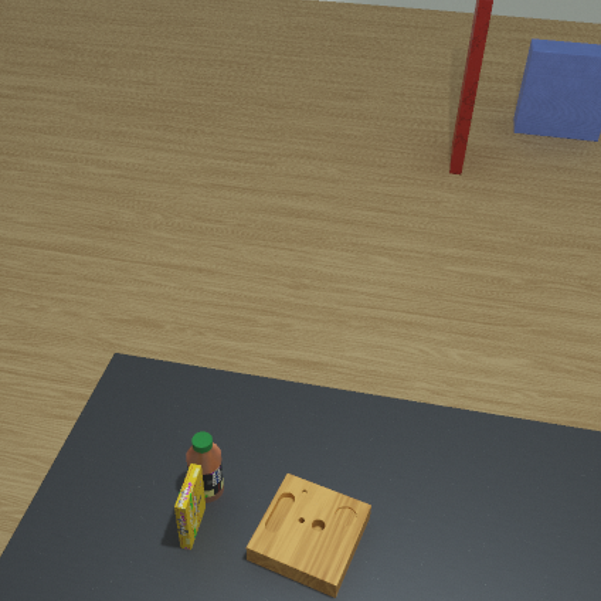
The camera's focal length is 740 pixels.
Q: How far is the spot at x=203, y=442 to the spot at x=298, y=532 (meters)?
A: 0.19m
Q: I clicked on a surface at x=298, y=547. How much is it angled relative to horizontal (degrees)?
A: 0 deg
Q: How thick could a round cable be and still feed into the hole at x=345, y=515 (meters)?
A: 0.03m
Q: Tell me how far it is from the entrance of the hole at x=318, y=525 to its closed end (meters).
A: 0.02m
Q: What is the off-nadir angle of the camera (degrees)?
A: 50 deg
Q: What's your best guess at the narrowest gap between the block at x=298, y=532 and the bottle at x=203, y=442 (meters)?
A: 0.09m
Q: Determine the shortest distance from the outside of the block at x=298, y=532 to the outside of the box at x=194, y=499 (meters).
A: 0.08m
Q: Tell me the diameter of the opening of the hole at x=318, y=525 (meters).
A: 0.02m
